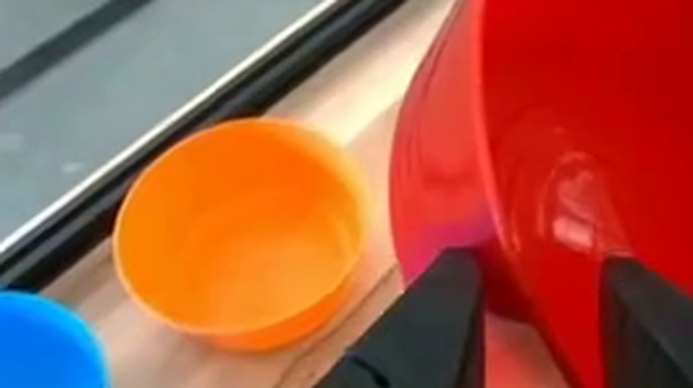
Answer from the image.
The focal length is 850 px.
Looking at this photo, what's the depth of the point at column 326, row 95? The range from the camera to the point at column 326, row 95 is 51.2 cm.
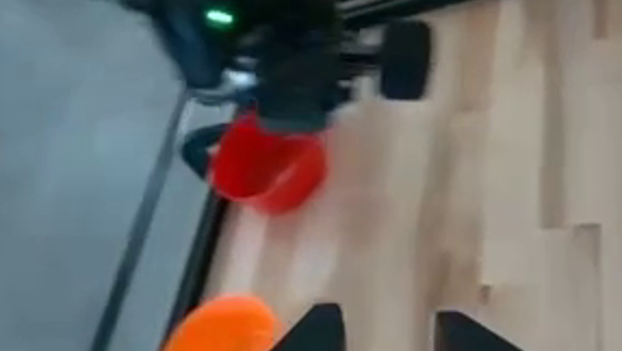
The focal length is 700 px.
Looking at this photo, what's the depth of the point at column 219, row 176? The range from the camera to the point at column 219, row 176 is 69.5 cm.
